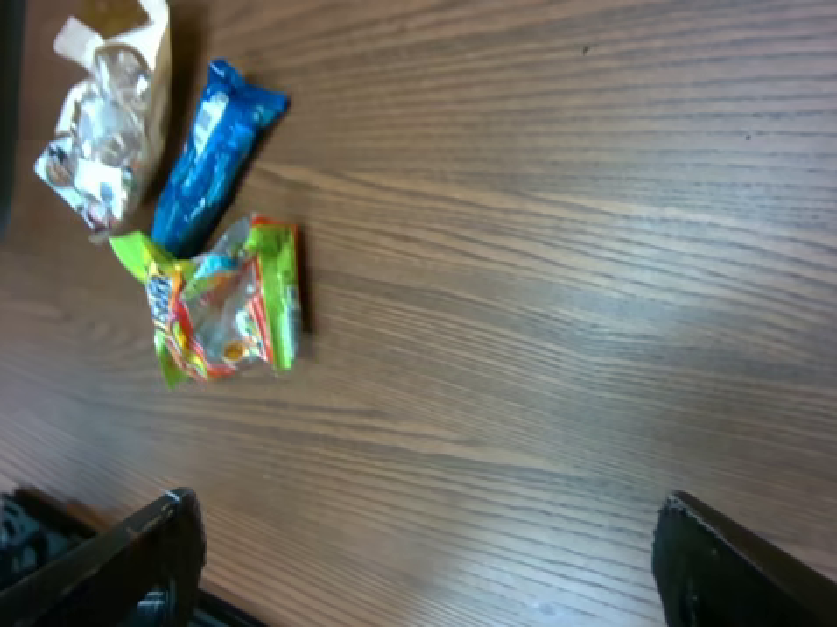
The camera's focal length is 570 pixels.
the blue packet vertical misalignment, end effector frame ... up by 36 millimetres
the blue packet lateral position vs fingertips ... left by 135 millimetres
the blue packet approach depth from the fingertips ... 361 millimetres
